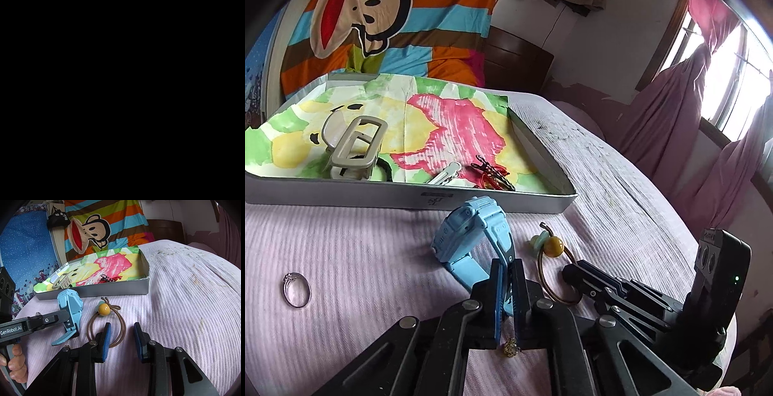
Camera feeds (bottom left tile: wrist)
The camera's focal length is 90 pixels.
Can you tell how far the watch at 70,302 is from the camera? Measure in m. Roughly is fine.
0.14m

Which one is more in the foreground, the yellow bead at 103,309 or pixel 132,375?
Pixel 132,375

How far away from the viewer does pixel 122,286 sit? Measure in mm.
157mm

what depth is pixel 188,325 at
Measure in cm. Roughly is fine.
8cm

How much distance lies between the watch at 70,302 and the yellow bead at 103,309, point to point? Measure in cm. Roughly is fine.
6cm

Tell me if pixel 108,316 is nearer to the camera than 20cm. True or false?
True

